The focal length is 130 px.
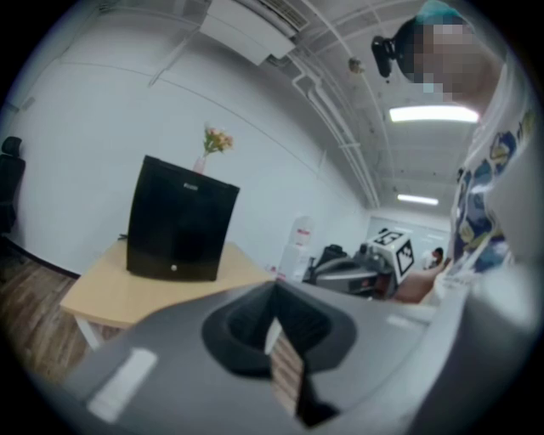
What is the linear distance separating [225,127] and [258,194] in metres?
0.839

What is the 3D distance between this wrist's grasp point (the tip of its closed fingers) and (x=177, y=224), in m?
0.500

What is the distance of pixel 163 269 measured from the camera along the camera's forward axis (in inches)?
16.15

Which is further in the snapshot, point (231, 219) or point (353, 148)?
point (353, 148)

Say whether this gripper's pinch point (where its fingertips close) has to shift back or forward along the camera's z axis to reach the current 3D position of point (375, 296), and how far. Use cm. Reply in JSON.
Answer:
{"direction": "forward", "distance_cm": 5.7}

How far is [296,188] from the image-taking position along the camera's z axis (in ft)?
6.253

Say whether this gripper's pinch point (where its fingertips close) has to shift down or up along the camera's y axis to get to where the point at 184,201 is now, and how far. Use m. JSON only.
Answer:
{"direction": "up", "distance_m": 0.114}

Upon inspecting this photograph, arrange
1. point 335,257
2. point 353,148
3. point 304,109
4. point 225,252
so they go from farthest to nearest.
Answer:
point 335,257 > point 353,148 > point 304,109 > point 225,252

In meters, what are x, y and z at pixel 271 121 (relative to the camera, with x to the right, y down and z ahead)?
(-0.028, -1.257, 1.455)

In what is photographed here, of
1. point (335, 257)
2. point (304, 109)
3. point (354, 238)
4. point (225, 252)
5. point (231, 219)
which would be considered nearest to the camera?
point (225, 252)

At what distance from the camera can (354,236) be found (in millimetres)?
4103

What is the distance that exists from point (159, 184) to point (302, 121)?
2215 millimetres

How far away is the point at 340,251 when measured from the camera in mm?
2440

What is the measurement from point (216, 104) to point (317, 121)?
1857 mm

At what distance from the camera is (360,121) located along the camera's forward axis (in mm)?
2016

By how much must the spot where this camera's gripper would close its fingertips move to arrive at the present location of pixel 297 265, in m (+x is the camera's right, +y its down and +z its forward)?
(0.342, 0.643, 1.664)

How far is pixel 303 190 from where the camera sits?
2.012 meters

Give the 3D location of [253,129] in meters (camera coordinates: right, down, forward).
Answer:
(-0.236, -1.041, 1.331)

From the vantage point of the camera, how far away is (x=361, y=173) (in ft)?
8.185

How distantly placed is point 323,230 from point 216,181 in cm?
249.2

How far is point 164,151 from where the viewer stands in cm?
85.2

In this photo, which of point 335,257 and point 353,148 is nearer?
point 353,148

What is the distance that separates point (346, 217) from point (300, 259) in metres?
2.315

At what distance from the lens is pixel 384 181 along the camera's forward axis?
3.410 meters

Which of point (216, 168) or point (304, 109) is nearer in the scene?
point (216, 168)

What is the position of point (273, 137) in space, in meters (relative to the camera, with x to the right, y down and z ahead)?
(-0.006, -1.052, 1.516)

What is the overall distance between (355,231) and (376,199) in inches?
51.97
